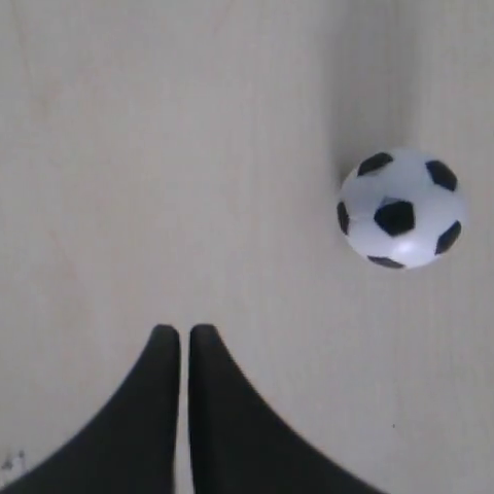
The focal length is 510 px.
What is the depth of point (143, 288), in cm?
16.6
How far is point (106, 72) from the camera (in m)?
0.159
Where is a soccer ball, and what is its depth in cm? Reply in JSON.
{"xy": [401, 209], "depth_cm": 13.9}
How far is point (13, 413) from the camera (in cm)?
16.2
